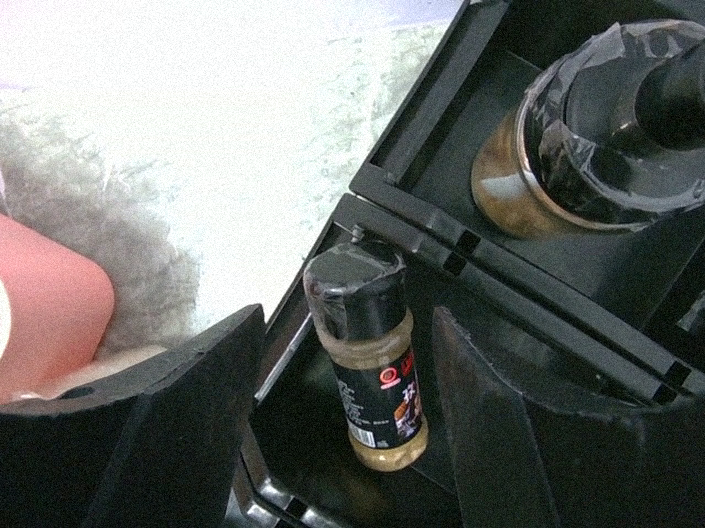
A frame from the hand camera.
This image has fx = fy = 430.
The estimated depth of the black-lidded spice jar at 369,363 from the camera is 0.174 metres.
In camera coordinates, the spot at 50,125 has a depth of 0.251 metres.
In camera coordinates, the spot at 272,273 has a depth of 0.244 metres.
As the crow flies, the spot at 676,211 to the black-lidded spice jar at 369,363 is 0.116 metres.
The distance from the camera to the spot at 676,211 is 0.126 metres.
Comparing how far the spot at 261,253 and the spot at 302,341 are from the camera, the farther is the spot at 261,253.
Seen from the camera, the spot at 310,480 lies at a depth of 0.179 metres.
